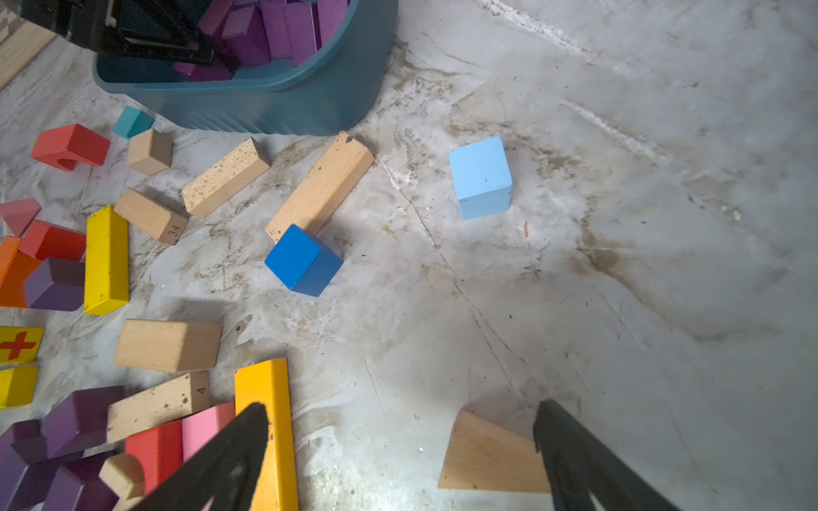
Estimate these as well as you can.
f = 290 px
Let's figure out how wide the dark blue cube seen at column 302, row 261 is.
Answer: About 4.0 cm
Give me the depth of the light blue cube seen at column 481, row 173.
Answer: About 15.4 cm
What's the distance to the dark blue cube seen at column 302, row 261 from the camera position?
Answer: About 17.2 cm
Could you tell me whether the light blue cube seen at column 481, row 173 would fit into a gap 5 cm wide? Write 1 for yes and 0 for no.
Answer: 1
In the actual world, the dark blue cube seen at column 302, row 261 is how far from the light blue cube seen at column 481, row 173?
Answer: About 11.3 cm
